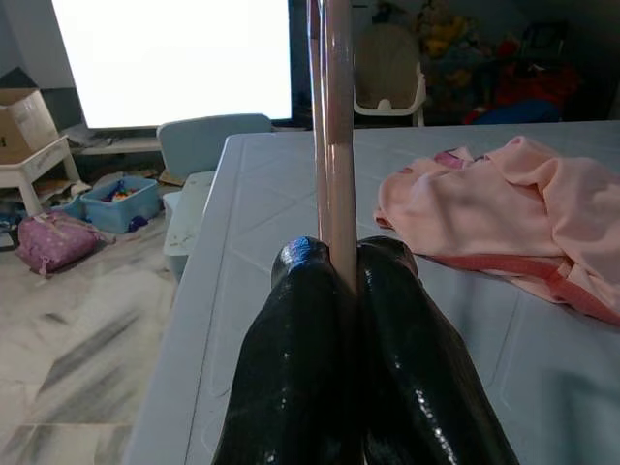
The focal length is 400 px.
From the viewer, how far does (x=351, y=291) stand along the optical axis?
7.8 centimetres

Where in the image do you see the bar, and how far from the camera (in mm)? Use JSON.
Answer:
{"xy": [338, 137], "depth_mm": 92}

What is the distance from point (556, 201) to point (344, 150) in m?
0.241

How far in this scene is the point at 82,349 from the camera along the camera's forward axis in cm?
122.6

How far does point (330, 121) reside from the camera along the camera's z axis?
92mm

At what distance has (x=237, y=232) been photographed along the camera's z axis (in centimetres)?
35.4

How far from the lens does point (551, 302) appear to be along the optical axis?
0.258 meters

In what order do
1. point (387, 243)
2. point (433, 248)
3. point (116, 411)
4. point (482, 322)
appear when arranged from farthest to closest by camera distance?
point (116, 411)
point (433, 248)
point (482, 322)
point (387, 243)

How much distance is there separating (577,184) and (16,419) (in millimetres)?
1323

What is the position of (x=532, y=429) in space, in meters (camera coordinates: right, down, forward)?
(0.102, 0.091, 0.180)

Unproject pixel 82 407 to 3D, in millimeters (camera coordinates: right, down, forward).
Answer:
(-619, 472, 1047)

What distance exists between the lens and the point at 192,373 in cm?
20.9

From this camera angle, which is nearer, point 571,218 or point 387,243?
point 387,243

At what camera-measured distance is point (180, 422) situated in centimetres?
18.3

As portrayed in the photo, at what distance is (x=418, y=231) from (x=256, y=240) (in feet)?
0.453

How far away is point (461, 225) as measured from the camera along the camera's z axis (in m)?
0.305

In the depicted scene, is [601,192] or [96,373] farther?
[96,373]

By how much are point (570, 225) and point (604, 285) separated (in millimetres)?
44
